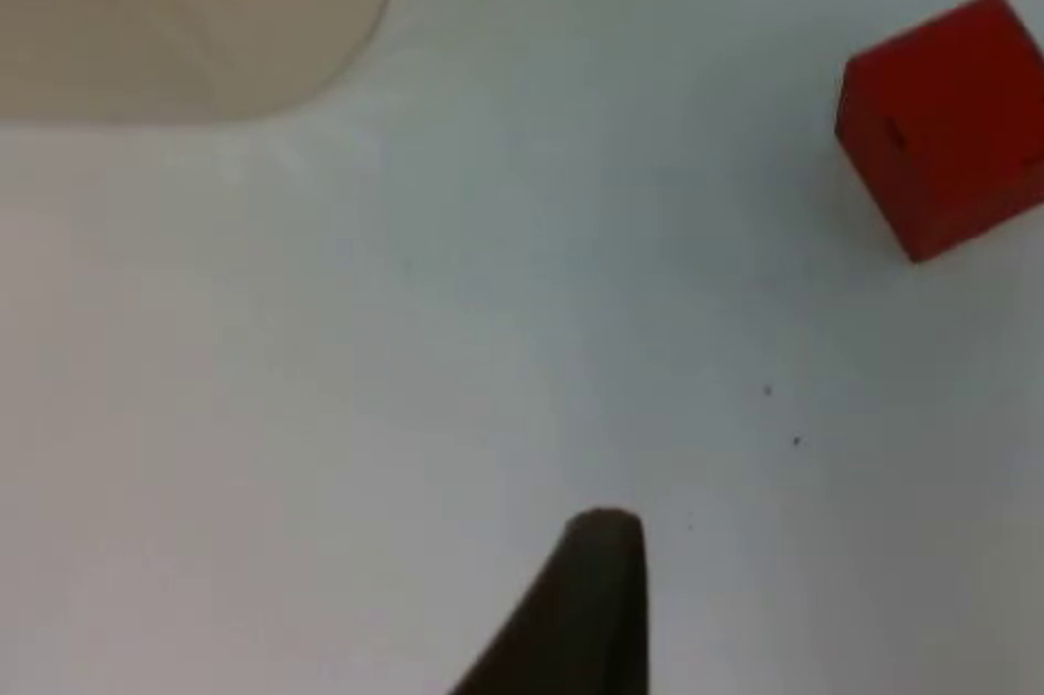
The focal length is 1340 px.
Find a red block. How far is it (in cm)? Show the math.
Position in the image: (961, 124)
Endpoints: (911, 28), (1008, 216)
Size in the image = sqrt((1008 - 911)^2 + (216 - 28)^2) = 212 px
Real size: about 6.2 cm
Depth = focal length * real size / size in the image = 1340 * 6.2 / 212 = 39.2 cm
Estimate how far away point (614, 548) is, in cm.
10.6
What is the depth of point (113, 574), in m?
0.371
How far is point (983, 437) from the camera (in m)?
0.382
